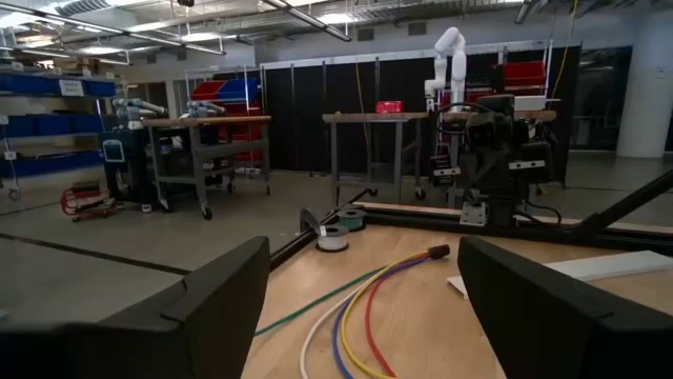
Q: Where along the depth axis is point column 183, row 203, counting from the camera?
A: Around 3707 millimetres
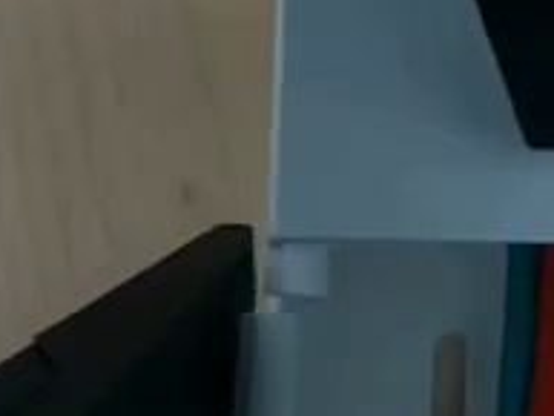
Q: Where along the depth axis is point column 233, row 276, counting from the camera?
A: Around 97 millimetres
